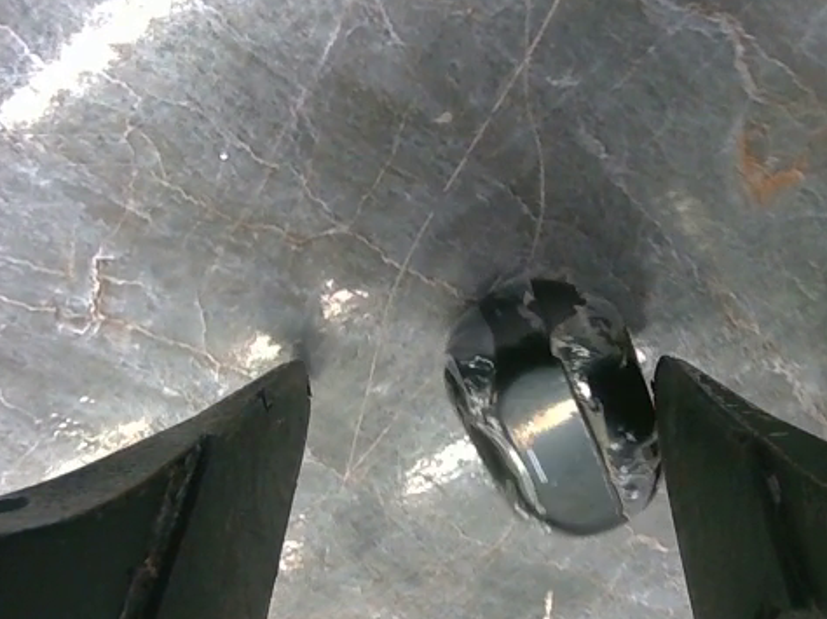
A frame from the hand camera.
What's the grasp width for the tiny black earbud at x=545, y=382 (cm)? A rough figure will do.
About 4 centimeters
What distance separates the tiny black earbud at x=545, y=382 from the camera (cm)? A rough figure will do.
About 13 centimeters
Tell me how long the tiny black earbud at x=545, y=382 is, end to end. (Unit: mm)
About 55 millimeters
